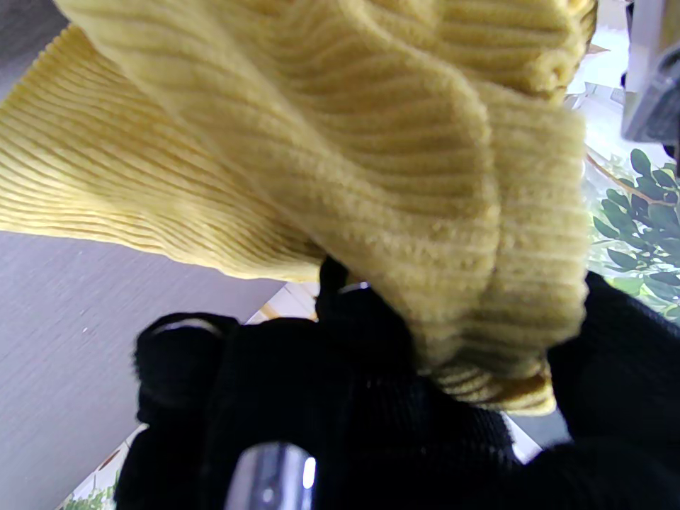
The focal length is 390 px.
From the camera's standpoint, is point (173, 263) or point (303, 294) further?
point (303, 294)

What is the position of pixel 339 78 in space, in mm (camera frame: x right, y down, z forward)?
(0, -36, 79)

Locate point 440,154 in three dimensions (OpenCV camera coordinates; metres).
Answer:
(0.019, -0.019, 0.074)

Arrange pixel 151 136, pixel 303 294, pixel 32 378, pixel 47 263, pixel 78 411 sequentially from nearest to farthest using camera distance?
pixel 151 136 < pixel 47 263 < pixel 32 378 < pixel 78 411 < pixel 303 294

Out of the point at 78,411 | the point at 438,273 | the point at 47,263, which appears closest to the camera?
the point at 438,273

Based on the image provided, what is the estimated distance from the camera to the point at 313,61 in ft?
0.264

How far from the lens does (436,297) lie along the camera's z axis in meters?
0.074

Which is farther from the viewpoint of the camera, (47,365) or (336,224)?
(47,365)

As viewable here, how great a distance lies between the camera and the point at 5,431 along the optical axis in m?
0.327

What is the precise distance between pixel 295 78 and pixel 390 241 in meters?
0.040

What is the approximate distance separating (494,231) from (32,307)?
0.307 meters

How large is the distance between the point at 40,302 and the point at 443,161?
0.983ft

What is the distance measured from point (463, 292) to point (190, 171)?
0.236 ft

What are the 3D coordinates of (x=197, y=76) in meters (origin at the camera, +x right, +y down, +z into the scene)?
(-0.028, -0.036, 0.076)

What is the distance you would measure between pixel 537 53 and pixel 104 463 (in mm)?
653

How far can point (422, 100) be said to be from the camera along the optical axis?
74 millimetres

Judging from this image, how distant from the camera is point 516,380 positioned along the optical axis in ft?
0.260

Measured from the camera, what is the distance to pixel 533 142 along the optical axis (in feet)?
0.248

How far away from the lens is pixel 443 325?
0.245 ft

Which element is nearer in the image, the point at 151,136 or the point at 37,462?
the point at 151,136

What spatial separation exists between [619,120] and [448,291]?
66.8 cm

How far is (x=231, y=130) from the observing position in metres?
0.077

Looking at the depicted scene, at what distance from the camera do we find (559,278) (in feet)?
0.242
